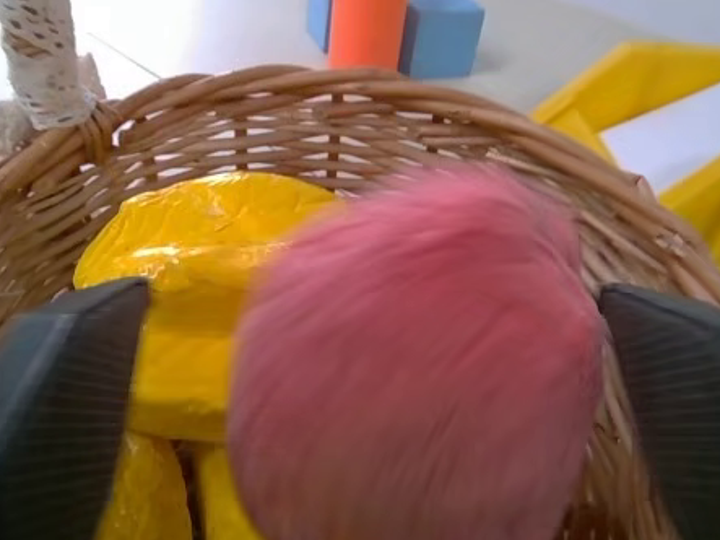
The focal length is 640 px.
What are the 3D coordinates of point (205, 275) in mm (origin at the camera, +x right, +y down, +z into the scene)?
(-36, 1, 146)

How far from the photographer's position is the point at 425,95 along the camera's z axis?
0.21 metres

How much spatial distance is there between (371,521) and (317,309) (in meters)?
0.03

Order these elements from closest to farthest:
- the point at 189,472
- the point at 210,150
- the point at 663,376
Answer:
the point at 663,376, the point at 189,472, the point at 210,150

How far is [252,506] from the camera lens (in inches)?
3.79

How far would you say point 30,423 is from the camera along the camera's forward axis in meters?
0.06

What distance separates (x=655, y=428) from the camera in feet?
0.29

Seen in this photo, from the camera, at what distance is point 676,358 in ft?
0.28

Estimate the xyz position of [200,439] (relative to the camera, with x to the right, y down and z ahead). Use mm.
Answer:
(-38, 41, 153)

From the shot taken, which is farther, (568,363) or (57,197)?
(57,197)

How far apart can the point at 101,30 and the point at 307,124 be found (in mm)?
337

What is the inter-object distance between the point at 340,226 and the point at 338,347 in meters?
0.02

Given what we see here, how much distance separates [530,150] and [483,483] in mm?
137

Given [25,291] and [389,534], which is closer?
[389,534]

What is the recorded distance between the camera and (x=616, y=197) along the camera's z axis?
0.18 meters

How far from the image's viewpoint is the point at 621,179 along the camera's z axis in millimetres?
188

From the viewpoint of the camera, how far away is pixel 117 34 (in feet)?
1.55

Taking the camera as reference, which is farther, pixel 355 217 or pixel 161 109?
pixel 161 109

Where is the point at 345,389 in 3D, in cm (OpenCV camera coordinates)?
(-0.2, 1.6, 8.7)

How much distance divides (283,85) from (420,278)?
0.14 m

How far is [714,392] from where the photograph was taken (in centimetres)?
7.7

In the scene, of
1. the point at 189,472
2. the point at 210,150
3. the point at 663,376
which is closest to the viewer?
the point at 663,376

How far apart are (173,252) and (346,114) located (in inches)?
3.83
